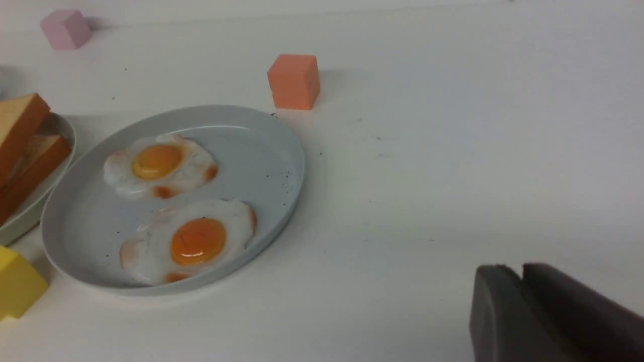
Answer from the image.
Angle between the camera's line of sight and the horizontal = 43 degrees
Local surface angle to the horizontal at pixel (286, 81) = 89 degrees
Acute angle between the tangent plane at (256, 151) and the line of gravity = 87 degrees
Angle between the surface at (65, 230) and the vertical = 53 degrees
